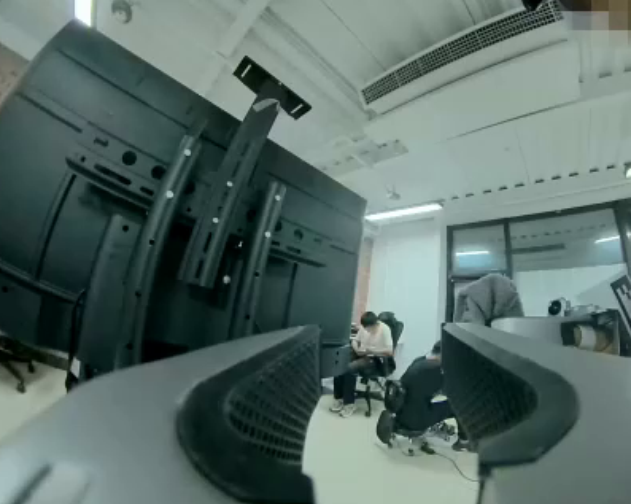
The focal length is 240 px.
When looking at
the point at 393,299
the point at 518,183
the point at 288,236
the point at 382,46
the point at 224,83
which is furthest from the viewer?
the point at 393,299

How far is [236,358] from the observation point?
0.088 m

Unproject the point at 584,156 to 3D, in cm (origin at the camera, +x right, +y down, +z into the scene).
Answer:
(290.1, -95.0, 144.3)

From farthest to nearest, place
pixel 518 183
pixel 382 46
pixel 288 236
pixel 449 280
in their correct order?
pixel 449 280, pixel 518 183, pixel 382 46, pixel 288 236

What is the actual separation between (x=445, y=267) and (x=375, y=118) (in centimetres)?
267.7

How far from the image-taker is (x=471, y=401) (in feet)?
0.276

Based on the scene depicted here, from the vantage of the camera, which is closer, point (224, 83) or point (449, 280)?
point (224, 83)

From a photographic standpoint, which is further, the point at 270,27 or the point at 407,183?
the point at 407,183

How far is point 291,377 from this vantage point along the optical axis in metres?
0.107

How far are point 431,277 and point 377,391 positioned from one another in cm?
185.2

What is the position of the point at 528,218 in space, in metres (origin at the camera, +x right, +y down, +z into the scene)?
(3.098, -0.387, 2.624)

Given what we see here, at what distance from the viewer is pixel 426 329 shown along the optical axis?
335.0 centimetres

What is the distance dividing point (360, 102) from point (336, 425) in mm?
3136

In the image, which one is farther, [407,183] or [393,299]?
[393,299]

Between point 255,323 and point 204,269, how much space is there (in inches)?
8.83

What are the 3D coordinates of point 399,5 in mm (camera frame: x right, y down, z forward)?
(415, -1472, 919)

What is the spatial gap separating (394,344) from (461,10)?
11.344 feet

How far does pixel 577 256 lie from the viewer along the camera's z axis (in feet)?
6.570

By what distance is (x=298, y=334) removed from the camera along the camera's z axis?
0.113 meters

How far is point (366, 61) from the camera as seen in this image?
55.30 inches

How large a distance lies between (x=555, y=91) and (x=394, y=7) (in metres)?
1.191

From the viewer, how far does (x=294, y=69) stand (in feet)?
5.438

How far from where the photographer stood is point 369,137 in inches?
74.25
